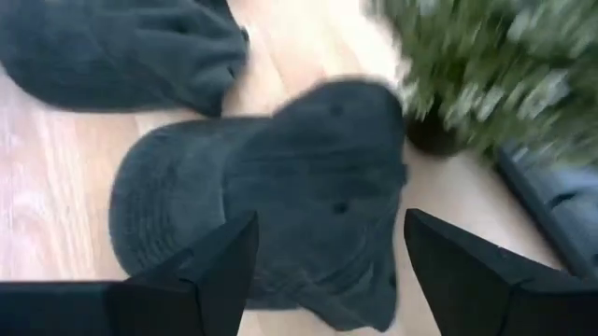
I'd like the distance from the camera to the hat at (x=304, y=167). Use cm. A rough figure will do. Tell me briefly. 19 centimeters from the camera.
left or right of the jaws: the brim at (x=166, y=210)
Tell me briefly. left
how much further does the gripper need to advance to be level with the brim at (x=166, y=210)
Use cm. A rough figure will do. Tell me briefly. 8 centimeters ahead.
